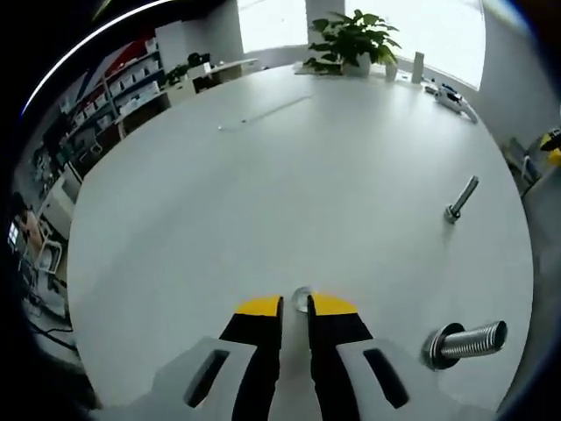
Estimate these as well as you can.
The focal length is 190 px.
Operator: distance camera the wide white table at (x=289, y=184)
Use cm.
Robot: about 20.2 cm
Operator: Let me check the distance from the wide white table at (x=289, y=184) to the point at (x=169, y=133). Use cm.
Robot: about 38.8 cm
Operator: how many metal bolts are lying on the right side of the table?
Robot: there are two metal bolts on the right side of the table.
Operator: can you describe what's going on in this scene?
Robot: a gripper is reaching over a big white table in a bright room, with some metal hardware lying on the right side. a leafy green plant sits at the far end near the windows, and there are shelves full of stuff in the background on the left.
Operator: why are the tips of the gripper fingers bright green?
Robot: they're not green, the fingertips are yellow.
